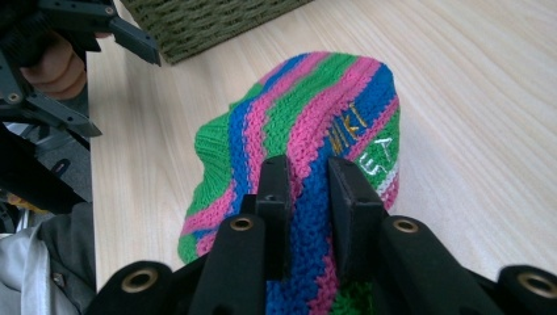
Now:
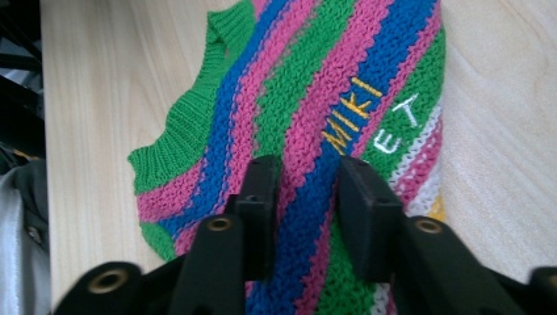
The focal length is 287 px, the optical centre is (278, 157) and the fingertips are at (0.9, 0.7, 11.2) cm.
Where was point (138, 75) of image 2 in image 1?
[162, 162]
